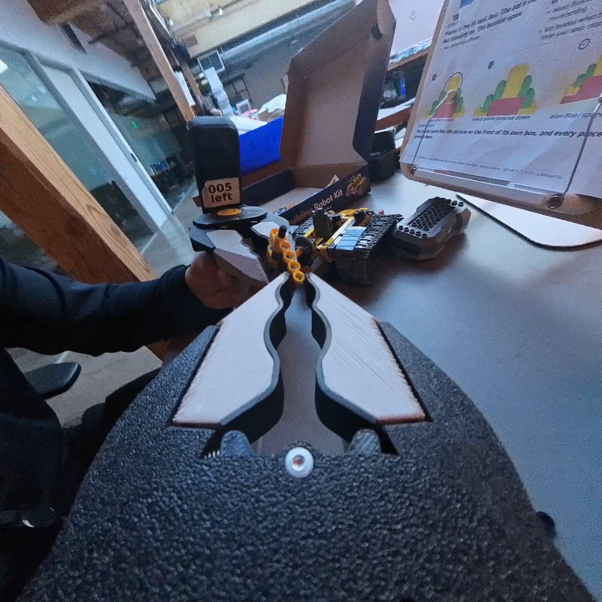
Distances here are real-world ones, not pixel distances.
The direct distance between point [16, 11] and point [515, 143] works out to 5.6 m.
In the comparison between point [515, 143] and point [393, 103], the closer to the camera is point [515, 143].
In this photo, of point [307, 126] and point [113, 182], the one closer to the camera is point [307, 126].
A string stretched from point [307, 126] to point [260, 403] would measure 0.8 m.
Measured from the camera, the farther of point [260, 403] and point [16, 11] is point [16, 11].
